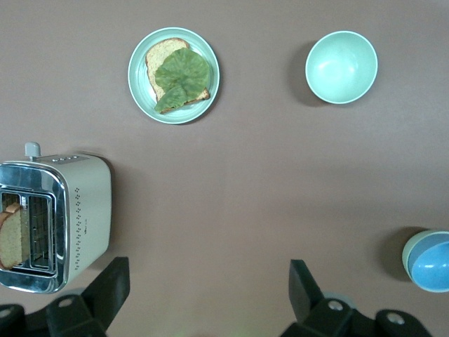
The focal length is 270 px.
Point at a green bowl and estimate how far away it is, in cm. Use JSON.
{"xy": [342, 61], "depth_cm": 55.6}
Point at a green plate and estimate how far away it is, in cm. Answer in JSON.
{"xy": [142, 93], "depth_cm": 59.8}
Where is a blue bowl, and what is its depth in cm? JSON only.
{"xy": [426, 250], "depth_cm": 54.4}
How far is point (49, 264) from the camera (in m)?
0.510
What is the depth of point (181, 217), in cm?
65.2
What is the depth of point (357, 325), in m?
0.099
